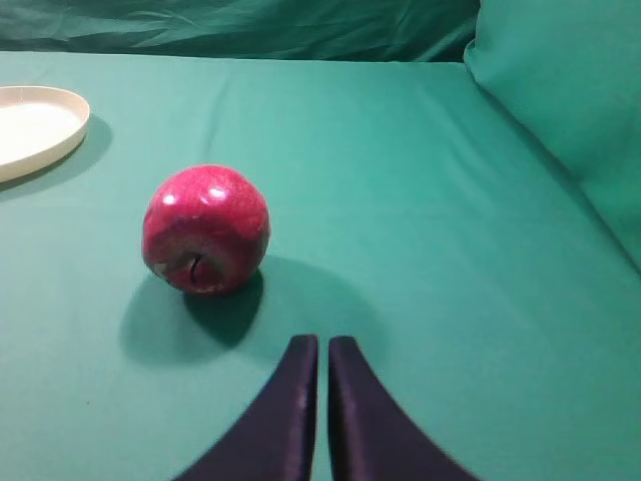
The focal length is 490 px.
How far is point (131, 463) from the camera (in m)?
0.235
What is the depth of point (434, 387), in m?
0.269
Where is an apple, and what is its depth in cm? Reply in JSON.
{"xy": [205, 227], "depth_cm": 27.4}
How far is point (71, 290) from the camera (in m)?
0.324
